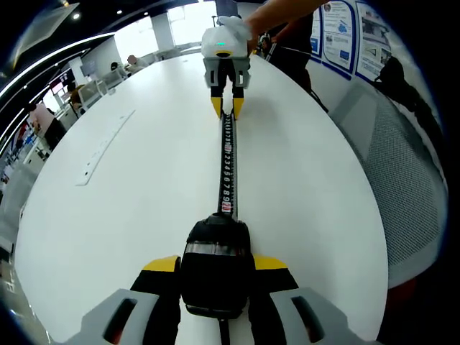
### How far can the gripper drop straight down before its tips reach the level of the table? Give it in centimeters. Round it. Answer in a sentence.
The tool tip's height over the table is 5cm.

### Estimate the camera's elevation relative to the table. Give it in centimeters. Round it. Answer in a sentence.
The camera is 18cm above the table.

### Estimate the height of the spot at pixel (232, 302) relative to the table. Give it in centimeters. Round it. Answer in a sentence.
Relative to the table, the height of the spot at pixel (232, 302) is 8cm.

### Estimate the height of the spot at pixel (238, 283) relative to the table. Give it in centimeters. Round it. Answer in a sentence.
The spot at pixel (238, 283) is 9cm above the table.

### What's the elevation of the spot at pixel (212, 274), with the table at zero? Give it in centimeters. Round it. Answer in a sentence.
Relative to the table, the height of the spot at pixel (212, 274) is 9cm.

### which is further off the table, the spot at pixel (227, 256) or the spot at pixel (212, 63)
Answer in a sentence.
Of the spot at pixel (227, 256) and the spot at pixel (212, 63), the spot at pixel (212, 63) is higher.

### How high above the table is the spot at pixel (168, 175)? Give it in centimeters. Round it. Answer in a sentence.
Measured up from the table, the spot at pixel (168, 175) is at 0cm.

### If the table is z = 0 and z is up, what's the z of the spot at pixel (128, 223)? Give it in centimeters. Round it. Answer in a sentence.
Relative to the table, the height of the spot at pixel (128, 223) is 0cm.

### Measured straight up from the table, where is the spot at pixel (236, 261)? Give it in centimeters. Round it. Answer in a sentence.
The spot at pixel (236, 261) is 9cm above the table.

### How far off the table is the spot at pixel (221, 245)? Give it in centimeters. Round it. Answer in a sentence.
The spot at pixel (221, 245) is 9cm above the table.

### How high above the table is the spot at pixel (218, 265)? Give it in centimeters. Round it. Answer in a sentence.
Relative to the table, the height of the spot at pixel (218, 265) is 9cm.

